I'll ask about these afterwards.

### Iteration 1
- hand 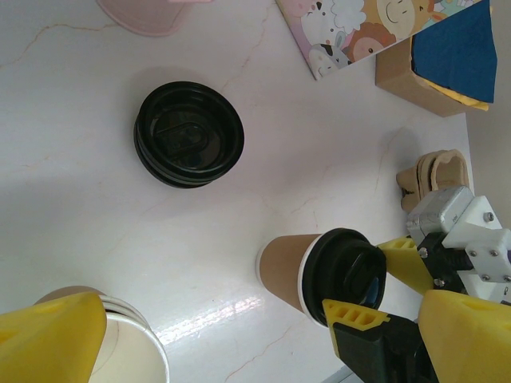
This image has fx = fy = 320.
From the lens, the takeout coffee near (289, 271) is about 27.9cm away.

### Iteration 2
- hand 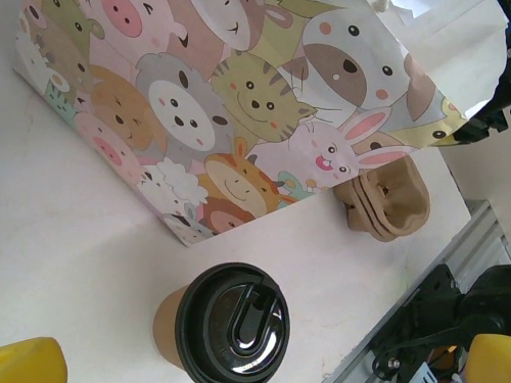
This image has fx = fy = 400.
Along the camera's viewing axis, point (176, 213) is 32.8cm out.
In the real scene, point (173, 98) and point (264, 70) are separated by 6.9cm, point to point.
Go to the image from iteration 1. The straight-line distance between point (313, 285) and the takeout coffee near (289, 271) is 2.9cm.

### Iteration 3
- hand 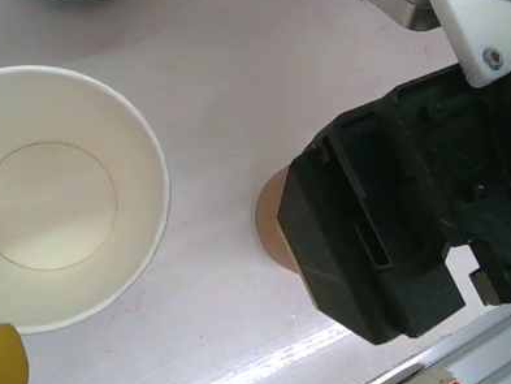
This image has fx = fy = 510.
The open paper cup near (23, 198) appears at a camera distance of 25.0cm.
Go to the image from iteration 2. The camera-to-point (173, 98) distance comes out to 23.9cm.
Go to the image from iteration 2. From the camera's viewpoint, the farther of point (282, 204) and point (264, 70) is point (282, 204).

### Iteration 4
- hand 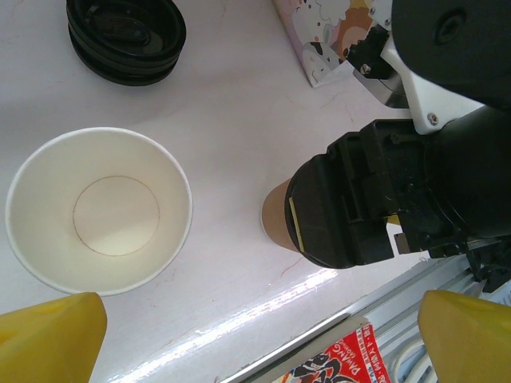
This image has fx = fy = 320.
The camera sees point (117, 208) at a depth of 24.6cm.

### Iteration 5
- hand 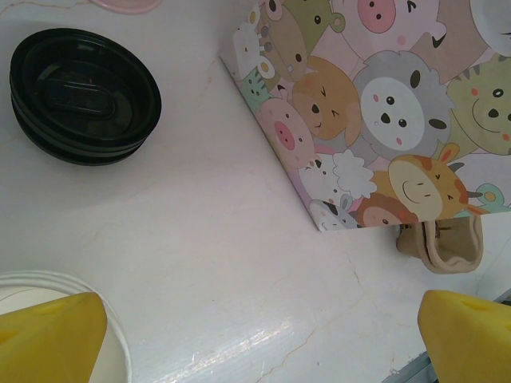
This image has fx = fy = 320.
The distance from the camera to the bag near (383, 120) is 20.1cm.

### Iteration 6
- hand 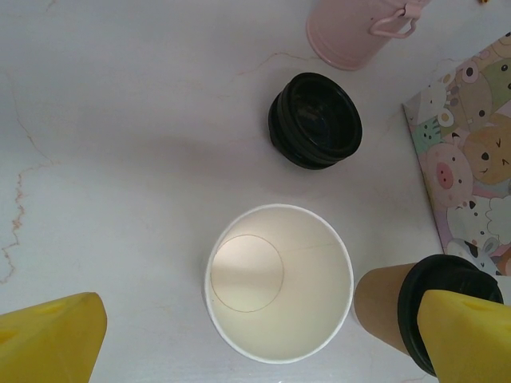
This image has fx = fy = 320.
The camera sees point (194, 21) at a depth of 32.7cm.
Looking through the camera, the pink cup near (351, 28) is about 31.4cm away.
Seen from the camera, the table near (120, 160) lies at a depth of 27.7cm.
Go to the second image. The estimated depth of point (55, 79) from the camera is 29.3cm.
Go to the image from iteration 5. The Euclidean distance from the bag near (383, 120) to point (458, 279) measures 35.1cm.
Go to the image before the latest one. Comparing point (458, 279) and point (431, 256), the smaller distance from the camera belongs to point (431, 256).
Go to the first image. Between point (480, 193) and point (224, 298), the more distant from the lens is point (480, 193).
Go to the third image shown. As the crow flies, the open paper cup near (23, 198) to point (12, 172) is 1.4cm.
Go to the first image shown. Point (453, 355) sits 7.9cm from the camera.
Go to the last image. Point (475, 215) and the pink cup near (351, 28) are 22.2cm apart.
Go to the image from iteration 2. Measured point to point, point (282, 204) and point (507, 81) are 22.5cm apart.
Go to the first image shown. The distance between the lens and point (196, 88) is 26.8cm.
